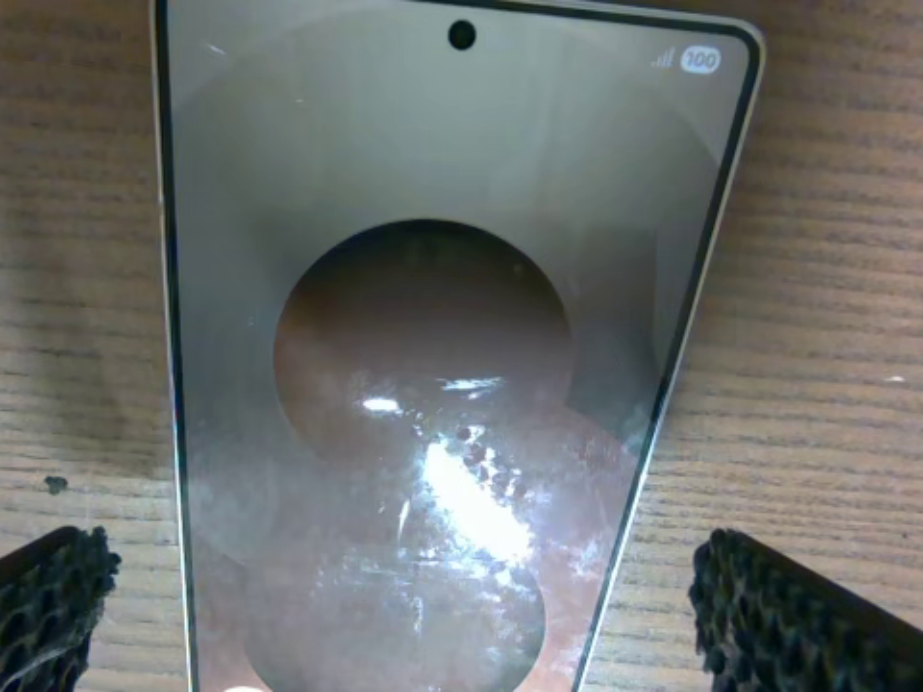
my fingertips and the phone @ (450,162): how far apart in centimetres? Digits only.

6

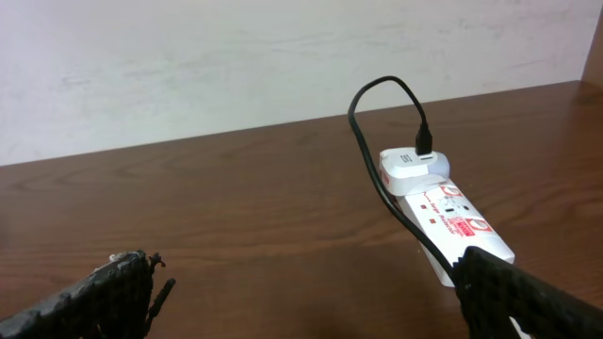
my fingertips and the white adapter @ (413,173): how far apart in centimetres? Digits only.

26

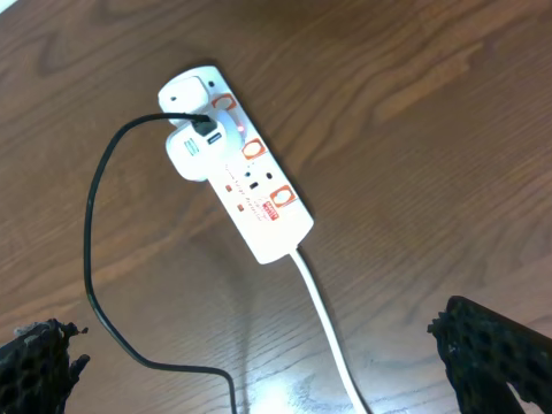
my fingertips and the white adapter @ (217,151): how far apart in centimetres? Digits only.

25

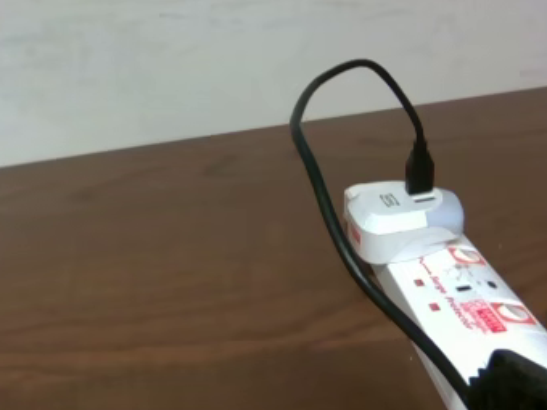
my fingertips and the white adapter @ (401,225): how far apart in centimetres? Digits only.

26

